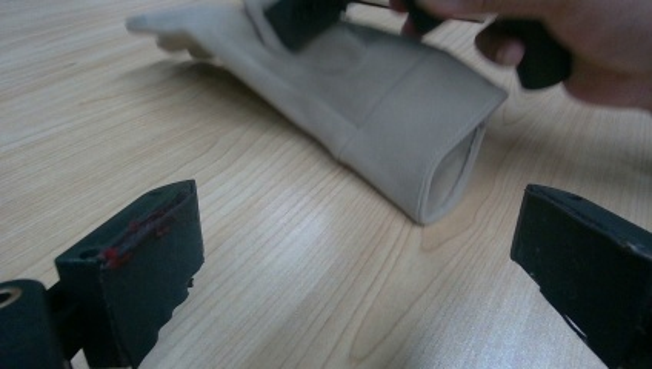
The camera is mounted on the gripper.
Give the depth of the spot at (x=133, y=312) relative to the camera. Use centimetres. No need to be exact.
6 cm

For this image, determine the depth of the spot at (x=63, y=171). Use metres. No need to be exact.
0.17 m

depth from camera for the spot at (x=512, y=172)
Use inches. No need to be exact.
8 in

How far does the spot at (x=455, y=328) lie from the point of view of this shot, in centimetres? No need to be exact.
13 cm

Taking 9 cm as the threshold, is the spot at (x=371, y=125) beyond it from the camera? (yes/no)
Yes

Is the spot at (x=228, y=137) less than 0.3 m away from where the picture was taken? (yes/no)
Yes

